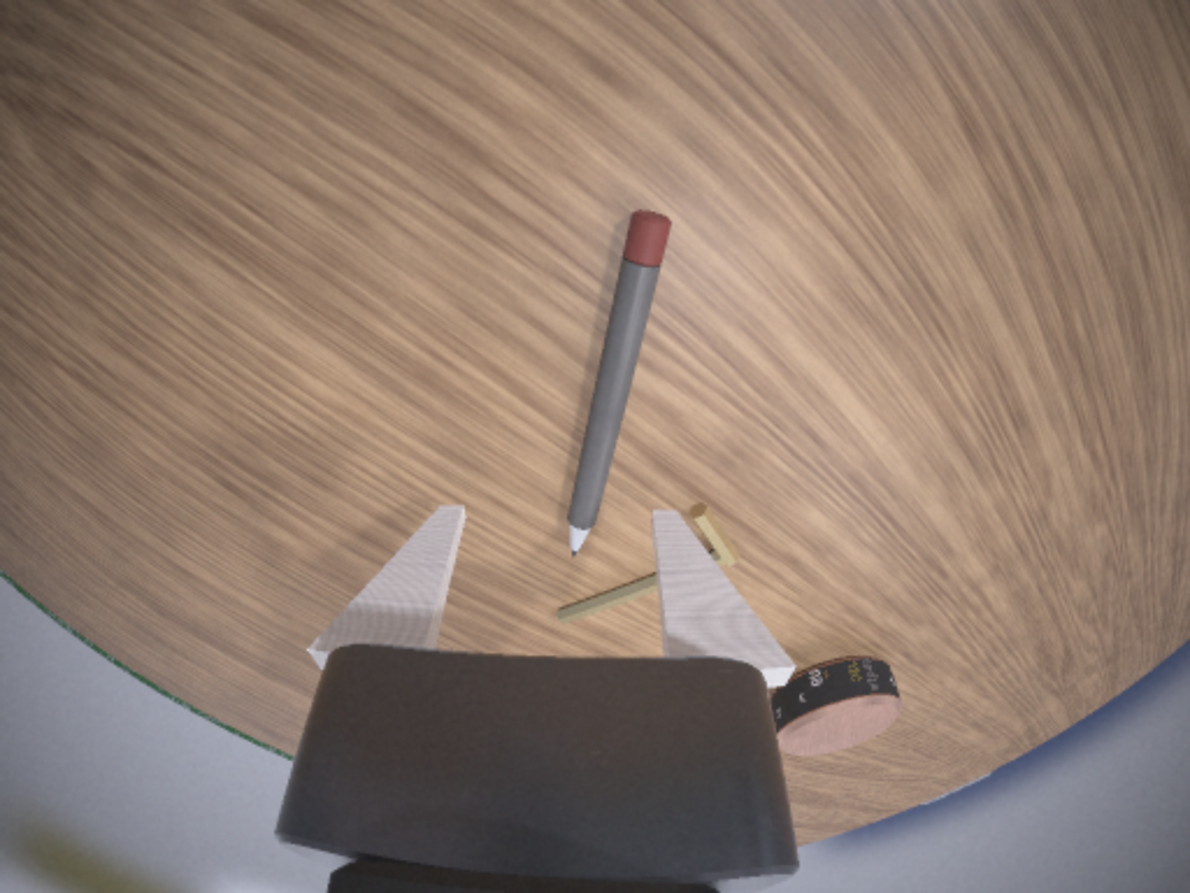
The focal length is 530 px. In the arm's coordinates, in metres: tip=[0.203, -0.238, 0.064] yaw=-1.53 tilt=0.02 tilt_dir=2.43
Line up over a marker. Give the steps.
Marker: pixel (617, 366)
Where the gripper would land: (563, 448)
Offset right in the image ≈ 0.017 m
Offset up in the image ≈ 0.039 m
Image right, in the arm's axes = (cos(yaw), sin(yaw)) = (cos(-1.53), sin(-1.53)) = (0.041, -0.999)
Image up, in the arm's axes = (-sin(yaw), cos(yaw)) = (0.999, 0.041)
Move = offset right × image right + offset up × image up = 0.017 × (0.041, -0.999) + 0.039 × (0.999, 0.041) = (0.040, -0.015) m
Goal = tip + move = (0.203, -0.238) + (0.040, -0.015) = (0.243, -0.253) m
Distance to move = √(0.040² + (-0.015)²) = 0.043 m
Lined up already (within 0.02 m)? 0.043 ≥ 0.02, so no
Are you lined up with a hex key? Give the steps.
Hex key: pixel (647, 582)
Where the gripper would land: (563, 448)
Offset right in the image ≈ 0.034 m
Offset up in the image ≈ -0.067 m
Image right, in the arm's axes = (cos(yaw), sin(yaw)) = (cos(-1.53), sin(-1.53)) = (0.041, -0.999)
Image up, in the arm's axes = (-sin(yaw), cos(yaw)) = (0.999, 0.041)
Move = offset right × image right + offset up × image up = 0.034 × (0.041, -0.999) + (-0.067) × (0.999, 0.041) = (-0.066, -0.037) m
Goal = tip + move = (0.203, -0.238) + (-0.066, -0.037) = (0.137, -0.275) m
Distance to move = √((-0.066)² + (-0.037)²) = 0.076 m
Lined up (within 0.02 m)? 0.076 ≥ 0.02, so no
